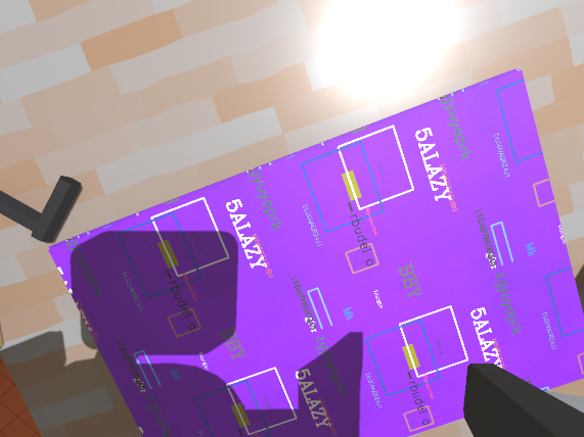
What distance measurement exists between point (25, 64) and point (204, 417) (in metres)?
0.152

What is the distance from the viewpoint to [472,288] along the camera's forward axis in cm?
13.9

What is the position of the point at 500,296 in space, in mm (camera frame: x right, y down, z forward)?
(79, 30, 140)

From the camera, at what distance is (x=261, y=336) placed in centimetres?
14.1

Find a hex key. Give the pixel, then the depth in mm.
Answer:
[21,210], 137 mm

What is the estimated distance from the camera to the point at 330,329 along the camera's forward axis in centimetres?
14.1

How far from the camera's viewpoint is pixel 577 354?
0.145 m

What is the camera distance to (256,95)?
0.137m

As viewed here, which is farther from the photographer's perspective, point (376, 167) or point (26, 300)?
point (26, 300)

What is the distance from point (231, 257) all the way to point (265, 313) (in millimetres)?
25

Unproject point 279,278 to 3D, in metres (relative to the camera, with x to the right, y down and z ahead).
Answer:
(-0.005, 0.022, 0.137)

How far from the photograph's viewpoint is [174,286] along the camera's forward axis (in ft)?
0.449

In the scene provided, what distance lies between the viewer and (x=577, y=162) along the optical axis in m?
0.144

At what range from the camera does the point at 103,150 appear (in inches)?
5.50

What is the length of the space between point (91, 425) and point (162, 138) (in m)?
0.130

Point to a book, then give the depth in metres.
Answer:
(339, 287), 0.138 metres

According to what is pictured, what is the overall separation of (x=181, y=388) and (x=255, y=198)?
82 mm
